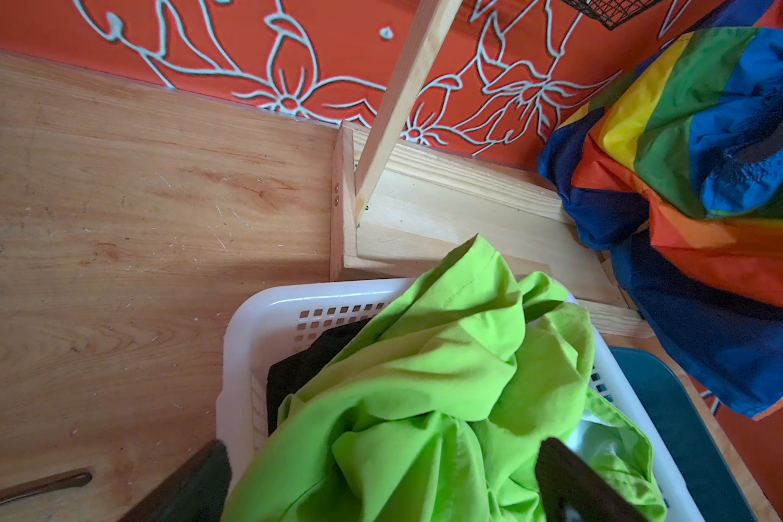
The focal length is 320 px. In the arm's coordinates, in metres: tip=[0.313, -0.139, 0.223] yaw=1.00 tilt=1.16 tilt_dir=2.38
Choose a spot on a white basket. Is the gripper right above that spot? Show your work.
White basket: at (282, 318)
Going straight down, the gripper lands at: (315, 485)
Error right in the picture ≈ -0.030 m
Error up in the picture ≈ 0.095 m
Picture right, in the arm's axes = (cos(yaw), sin(yaw)) = (cos(1.00), sin(1.00)) = (0.540, 0.841)
Picture up, in the arm's axes = (-sin(yaw), cos(yaw)) = (-0.841, 0.540)
Move = error right × picture right + error up × picture up = -0.030 × (0.540, 0.841) + 0.095 × (-0.841, 0.540) = (-0.096, 0.026) m
New position = tip + move = (0.313, -0.139) + (-0.096, 0.026) = (0.217, -0.113) m
Length of the move = √((-0.096)² + 0.026²) = 0.099 m
Lined up (within 0.02 m)? 0.099 ≥ 0.02, so no
